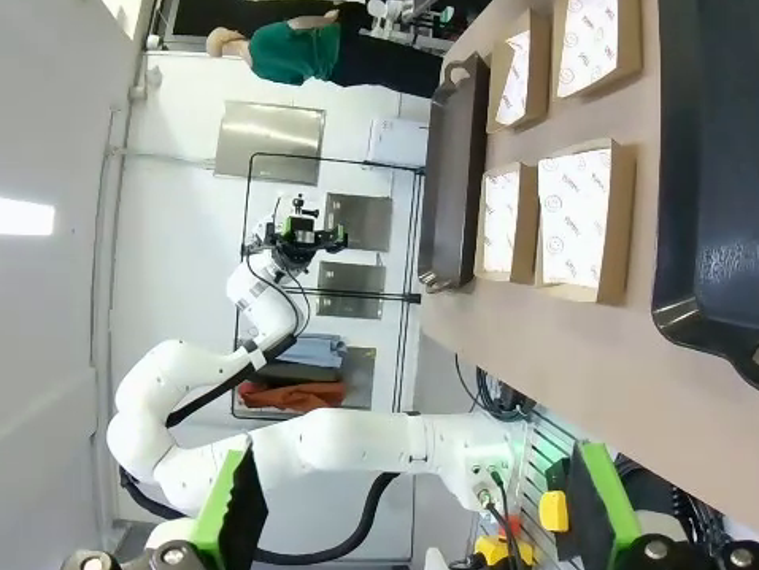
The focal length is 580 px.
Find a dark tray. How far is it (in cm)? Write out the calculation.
Location: (448, 153)
Opposite edges: (445, 289), (464, 61)
Apparent span = √((464 - 445)² + (289 - 61)²) = 229 px
Actual span ≈ 40.6 cm
Distance from the camera = focal length · actual span / apparent span = 580 · 40.6 / 229 = 102.8 cm
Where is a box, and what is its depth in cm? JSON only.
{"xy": [596, 10], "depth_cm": 50.5}
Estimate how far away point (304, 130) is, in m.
4.094
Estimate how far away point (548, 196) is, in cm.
57.7
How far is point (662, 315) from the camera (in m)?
0.378
